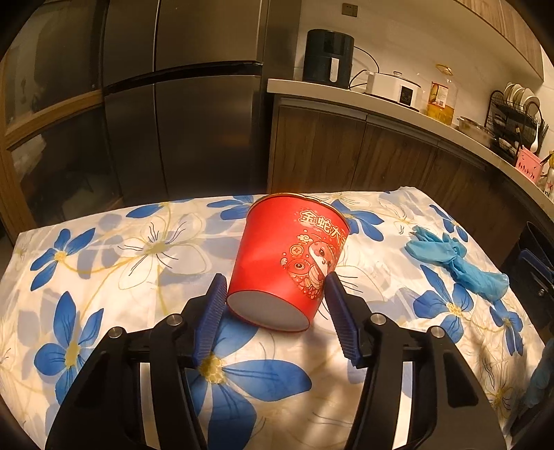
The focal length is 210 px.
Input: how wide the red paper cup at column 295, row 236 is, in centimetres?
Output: 5
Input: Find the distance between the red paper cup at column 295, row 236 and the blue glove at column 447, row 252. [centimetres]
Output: 21
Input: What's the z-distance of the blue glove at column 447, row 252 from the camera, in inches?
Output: 8
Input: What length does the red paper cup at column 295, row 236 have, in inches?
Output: 3
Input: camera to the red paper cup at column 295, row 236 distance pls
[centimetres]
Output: 12
